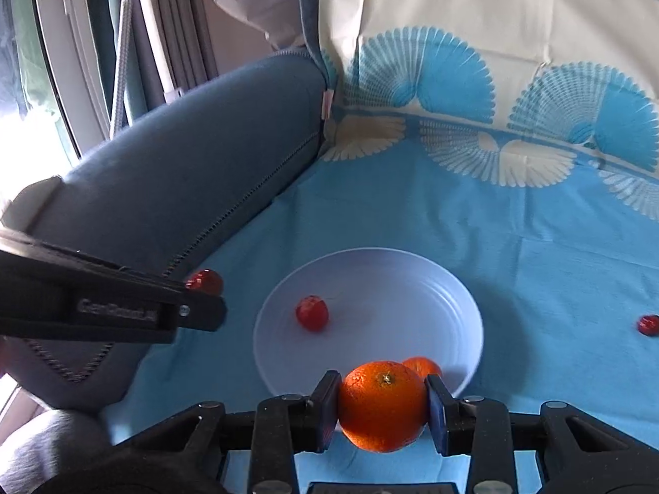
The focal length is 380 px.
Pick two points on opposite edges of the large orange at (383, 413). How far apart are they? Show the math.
Physical size ≈ 3.3 cm
Endpoints: (383, 361), (383, 452)
Size in pixels = 452 − 361 = 91 px
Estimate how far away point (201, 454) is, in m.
0.07
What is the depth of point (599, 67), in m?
0.44
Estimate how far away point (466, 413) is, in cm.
10.0
